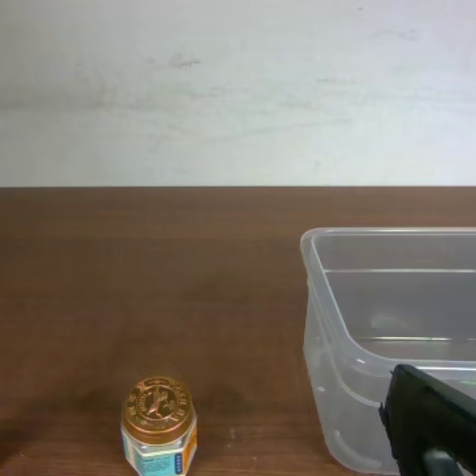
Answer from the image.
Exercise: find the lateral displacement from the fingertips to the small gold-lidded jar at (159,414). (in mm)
12mm to the left
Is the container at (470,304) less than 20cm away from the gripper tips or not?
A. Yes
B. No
B
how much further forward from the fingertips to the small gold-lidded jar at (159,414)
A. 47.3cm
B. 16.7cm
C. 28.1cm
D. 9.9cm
D
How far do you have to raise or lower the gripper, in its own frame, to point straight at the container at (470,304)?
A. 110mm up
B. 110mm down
B
